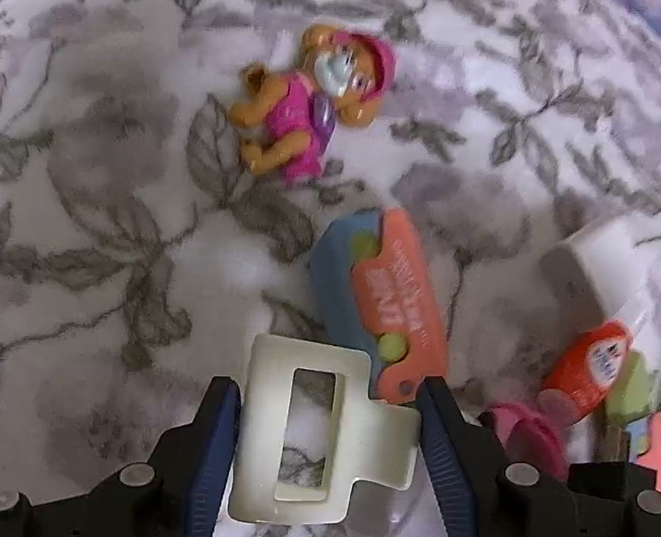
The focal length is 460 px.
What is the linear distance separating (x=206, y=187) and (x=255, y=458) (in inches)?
4.30

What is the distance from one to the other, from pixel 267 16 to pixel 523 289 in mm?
180

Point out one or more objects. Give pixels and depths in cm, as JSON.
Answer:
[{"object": "floral cloth", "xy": [25, 220], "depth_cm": 15.6}]

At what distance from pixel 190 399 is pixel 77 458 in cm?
5.0

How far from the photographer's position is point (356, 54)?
0.171 m

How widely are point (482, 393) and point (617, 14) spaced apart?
1.076 feet

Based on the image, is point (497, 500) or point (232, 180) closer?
point (497, 500)

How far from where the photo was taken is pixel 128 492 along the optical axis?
2.70 inches

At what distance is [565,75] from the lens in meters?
0.232

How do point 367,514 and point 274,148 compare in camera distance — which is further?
point 274,148

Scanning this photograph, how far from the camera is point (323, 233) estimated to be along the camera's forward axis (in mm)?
180

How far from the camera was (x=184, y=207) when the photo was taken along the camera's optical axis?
0.171m

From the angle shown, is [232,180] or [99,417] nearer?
[99,417]

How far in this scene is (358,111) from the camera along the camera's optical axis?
0.184 meters

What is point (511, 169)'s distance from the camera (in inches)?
8.15

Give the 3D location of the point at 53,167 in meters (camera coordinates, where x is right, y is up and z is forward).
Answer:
(-0.116, 0.042, 0.164)

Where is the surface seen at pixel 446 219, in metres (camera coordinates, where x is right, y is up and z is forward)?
(0.050, 0.021, 0.192)

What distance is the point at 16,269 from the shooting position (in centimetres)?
15.0
